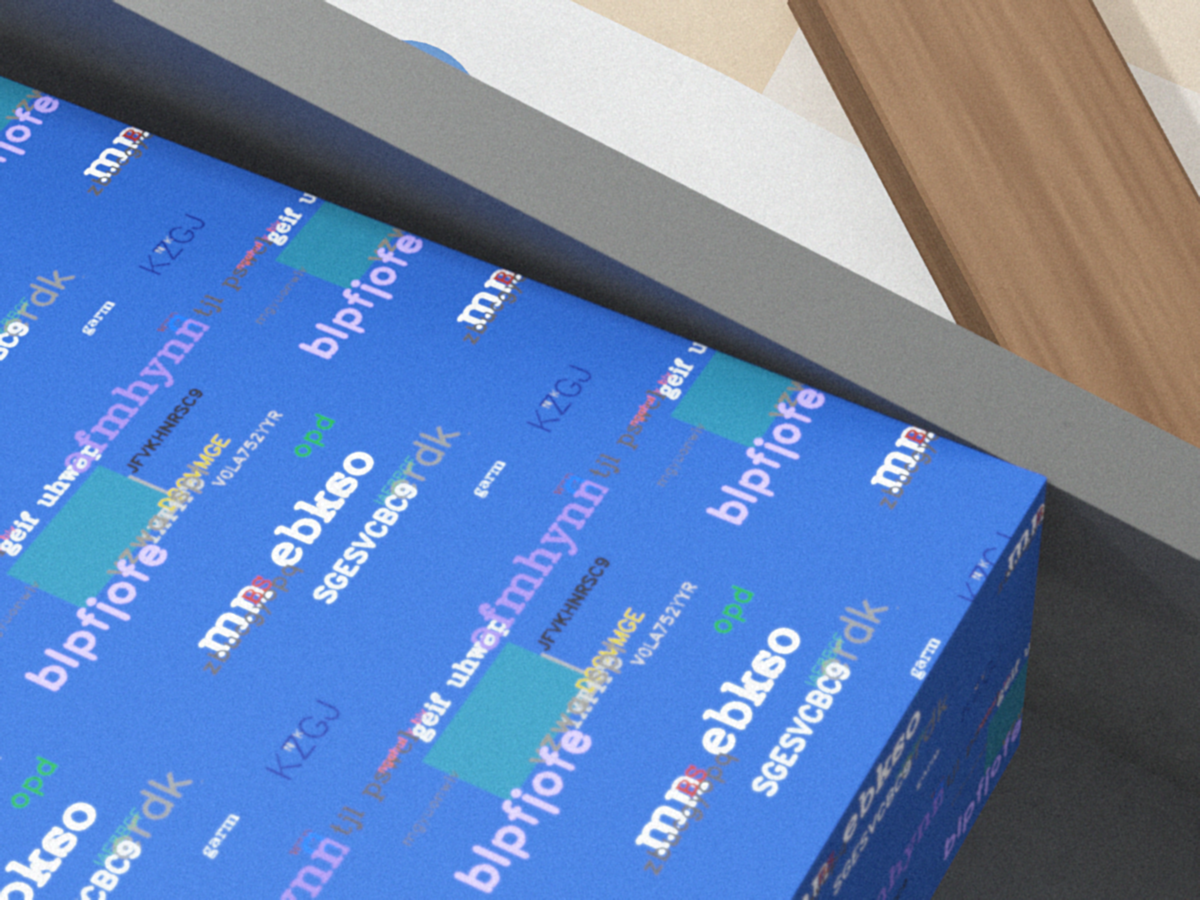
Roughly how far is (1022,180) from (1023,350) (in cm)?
2.8

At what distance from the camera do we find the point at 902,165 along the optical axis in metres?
0.510

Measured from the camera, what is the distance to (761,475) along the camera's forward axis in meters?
0.351

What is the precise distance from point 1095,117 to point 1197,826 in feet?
0.384

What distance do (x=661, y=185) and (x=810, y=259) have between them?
19mm

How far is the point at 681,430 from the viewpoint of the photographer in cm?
35.6

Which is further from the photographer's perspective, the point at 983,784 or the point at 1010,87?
the point at 1010,87

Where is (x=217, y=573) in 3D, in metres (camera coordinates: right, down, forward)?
(-0.042, 0.014, 0.345)

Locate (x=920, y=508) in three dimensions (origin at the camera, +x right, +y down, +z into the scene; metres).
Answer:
(0.036, 0.007, 0.347)

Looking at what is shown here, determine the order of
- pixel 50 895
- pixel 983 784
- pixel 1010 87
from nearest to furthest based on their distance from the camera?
pixel 50 895 → pixel 983 784 → pixel 1010 87

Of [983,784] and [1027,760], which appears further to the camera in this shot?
[1027,760]

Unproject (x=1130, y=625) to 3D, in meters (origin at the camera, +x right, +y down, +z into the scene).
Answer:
(0.069, 0.023, 0.403)

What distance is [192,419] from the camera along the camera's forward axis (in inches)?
14.16

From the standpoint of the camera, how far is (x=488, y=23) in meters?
0.537

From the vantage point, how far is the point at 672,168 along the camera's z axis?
533 millimetres

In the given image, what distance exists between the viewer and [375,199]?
0.390 m

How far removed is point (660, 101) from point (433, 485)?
0.196 m

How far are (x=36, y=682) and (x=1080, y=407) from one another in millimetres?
120

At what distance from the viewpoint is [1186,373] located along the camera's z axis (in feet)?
1.646

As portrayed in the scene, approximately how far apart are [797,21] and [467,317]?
0.601 ft

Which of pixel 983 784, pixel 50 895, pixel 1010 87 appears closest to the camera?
pixel 50 895

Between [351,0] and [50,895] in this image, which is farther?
[351,0]

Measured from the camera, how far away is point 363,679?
1.097 feet
